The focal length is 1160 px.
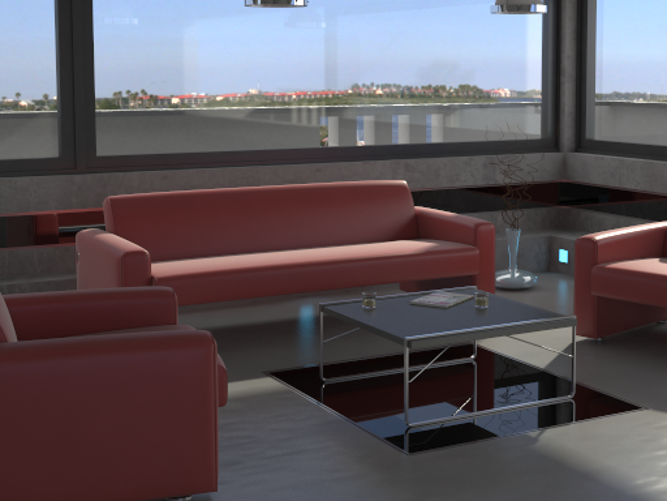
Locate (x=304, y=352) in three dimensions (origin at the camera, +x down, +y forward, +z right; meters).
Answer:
(0.61, 7.03, -0.17)

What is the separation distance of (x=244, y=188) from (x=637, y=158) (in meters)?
3.42

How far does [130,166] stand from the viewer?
8.40 meters

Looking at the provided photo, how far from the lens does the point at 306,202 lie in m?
8.05

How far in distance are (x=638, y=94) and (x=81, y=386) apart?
6.29 meters

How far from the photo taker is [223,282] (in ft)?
22.6

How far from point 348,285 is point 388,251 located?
15.9 inches

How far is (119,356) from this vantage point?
447 cm

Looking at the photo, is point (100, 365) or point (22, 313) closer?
point (100, 365)

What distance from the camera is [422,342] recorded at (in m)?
5.51

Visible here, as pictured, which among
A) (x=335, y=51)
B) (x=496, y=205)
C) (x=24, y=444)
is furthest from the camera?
(x=496, y=205)

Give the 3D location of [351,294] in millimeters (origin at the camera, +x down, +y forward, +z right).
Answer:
(328, 8805, 136)

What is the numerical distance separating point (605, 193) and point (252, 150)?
3.01 m

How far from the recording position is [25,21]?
7.98 metres

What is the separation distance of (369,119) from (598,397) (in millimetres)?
3885

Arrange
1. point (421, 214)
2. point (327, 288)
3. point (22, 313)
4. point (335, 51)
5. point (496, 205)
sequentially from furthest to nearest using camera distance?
point (496, 205) > point (335, 51) > point (421, 214) > point (327, 288) > point (22, 313)

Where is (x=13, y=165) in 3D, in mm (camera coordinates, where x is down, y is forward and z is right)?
(-589, 8032, -2183)

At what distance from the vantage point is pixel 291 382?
639 centimetres

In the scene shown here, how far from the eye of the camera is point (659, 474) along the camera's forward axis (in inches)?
192

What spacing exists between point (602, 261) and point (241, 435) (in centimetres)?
271

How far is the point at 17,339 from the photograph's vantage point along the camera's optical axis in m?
5.34

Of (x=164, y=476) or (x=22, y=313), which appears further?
(x=22, y=313)

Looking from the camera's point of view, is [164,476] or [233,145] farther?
[233,145]
